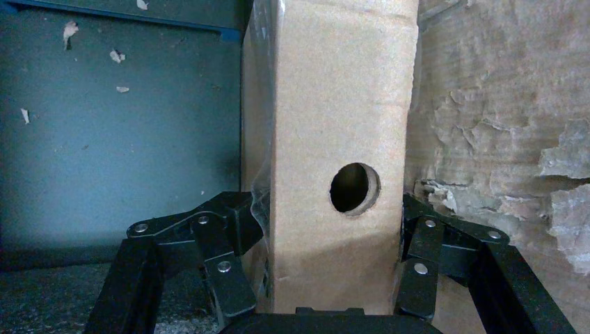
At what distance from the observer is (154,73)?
0.823 ft

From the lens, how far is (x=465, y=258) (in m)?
0.106

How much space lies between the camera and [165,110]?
0.847 feet

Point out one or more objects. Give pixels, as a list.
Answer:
- cardboard box [334,125]
